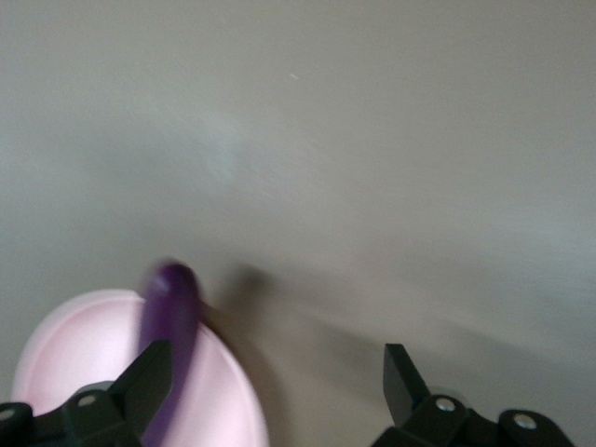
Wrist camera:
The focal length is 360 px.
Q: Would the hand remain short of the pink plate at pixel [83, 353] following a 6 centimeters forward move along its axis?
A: yes
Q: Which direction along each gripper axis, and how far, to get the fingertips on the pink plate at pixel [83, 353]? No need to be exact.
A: Move the gripper 6 inches to the left, 2 inches down and 4 inches forward.
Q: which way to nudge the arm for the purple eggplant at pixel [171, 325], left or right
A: left
